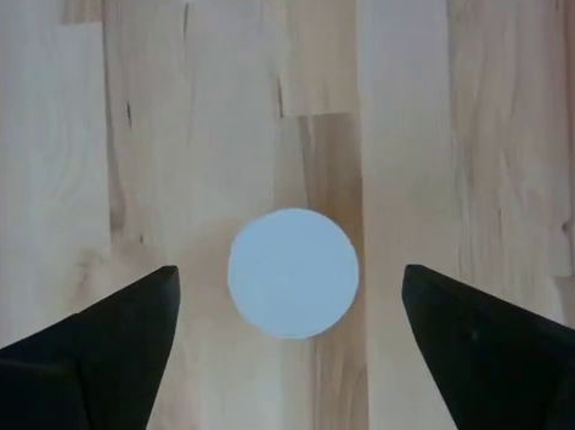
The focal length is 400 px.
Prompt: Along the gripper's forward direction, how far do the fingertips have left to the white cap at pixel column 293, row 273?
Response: 2.2 centimeters.

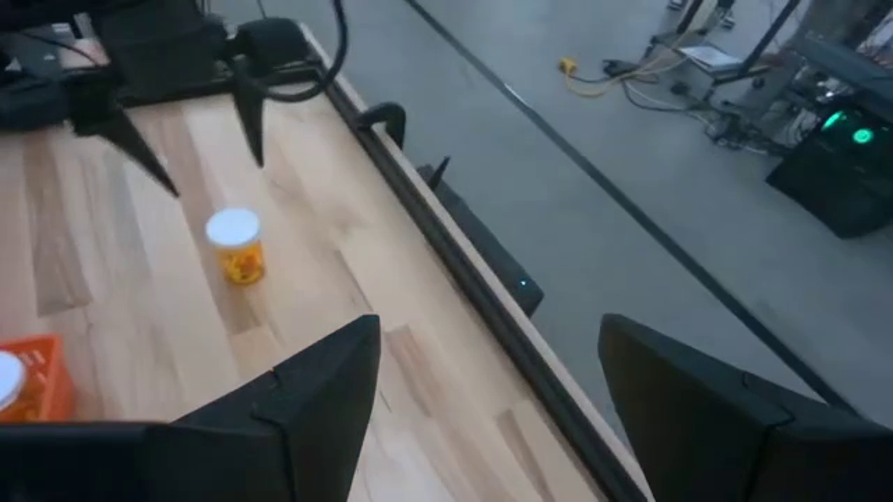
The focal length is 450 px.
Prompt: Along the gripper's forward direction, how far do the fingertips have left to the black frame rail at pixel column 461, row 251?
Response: 37.1 centimeters.

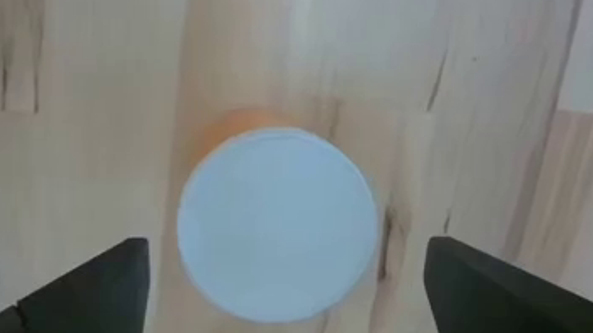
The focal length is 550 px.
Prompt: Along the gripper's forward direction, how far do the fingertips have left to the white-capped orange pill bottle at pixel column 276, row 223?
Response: 1.2 centimeters.

